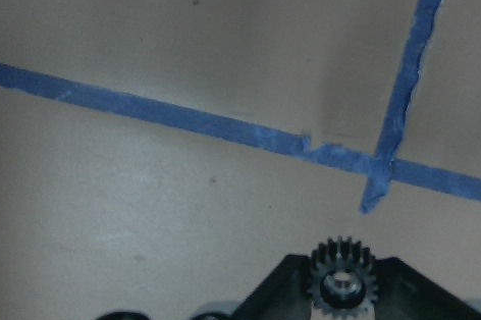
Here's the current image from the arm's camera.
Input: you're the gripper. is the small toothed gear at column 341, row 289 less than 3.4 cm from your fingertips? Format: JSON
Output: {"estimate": true}
